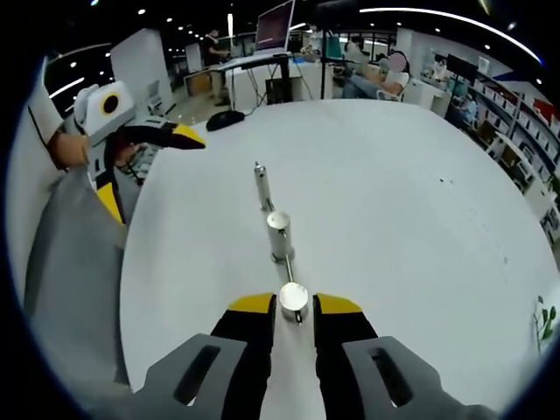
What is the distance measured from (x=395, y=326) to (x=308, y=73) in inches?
87.41

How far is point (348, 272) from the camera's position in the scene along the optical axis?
0.19 m

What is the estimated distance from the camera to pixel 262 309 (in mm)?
90

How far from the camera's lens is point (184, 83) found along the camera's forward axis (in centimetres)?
351.2

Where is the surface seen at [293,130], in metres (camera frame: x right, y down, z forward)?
(0.011, -0.190, 0.399)

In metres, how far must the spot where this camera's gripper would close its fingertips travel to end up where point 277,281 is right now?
0.06

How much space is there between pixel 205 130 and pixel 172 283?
16.66 inches

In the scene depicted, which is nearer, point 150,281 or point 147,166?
point 150,281

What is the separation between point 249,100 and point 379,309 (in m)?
2.15

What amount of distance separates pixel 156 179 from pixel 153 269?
8.51 inches

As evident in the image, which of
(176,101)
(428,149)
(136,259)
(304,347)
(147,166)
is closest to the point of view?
(304,347)

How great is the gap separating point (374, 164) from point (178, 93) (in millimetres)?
5741

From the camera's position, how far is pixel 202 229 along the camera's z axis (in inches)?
9.03

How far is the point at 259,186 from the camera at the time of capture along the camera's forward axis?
214 millimetres

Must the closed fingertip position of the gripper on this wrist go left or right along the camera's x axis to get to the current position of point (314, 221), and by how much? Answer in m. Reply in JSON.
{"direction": "right", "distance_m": 0.028}

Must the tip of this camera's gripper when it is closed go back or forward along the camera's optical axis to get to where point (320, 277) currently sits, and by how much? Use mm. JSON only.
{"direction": "forward", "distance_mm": 59}

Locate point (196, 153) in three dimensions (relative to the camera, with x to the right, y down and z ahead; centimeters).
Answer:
(-20.6, -13.3, 36.2)

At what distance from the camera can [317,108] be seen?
0.50 m

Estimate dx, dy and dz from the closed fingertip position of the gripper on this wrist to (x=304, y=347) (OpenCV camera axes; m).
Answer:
(0.011, 0.063, 0.013)

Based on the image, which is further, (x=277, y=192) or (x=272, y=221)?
(x=277, y=192)

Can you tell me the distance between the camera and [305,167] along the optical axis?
30.4 cm

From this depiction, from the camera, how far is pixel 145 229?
231 mm

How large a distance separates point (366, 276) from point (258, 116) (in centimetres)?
48.1

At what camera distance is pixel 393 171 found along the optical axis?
29.6 centimetres

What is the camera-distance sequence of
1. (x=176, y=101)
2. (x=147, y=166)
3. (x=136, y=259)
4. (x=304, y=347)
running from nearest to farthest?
(x=304, y=347) → (x=136, y=259) → (x=147, y=166) → (x=176, y=101)

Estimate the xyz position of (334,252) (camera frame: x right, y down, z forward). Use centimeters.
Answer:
(5.2, 4.4, 20.2)

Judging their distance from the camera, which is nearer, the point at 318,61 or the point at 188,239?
the point at 188,239
